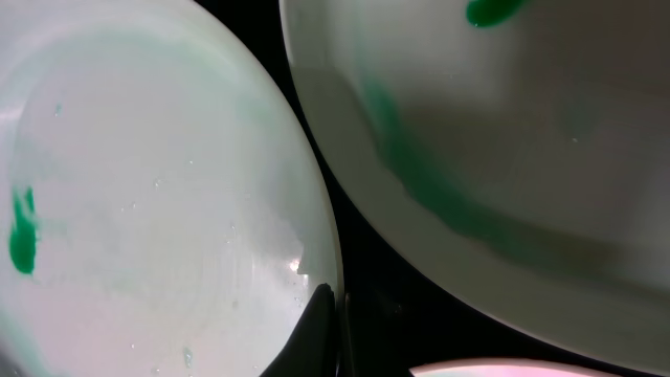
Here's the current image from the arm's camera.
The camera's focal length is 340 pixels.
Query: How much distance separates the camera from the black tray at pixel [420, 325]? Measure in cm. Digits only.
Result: 11
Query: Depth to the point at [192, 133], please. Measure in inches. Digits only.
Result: 5
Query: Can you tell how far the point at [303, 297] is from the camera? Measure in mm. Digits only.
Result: 115
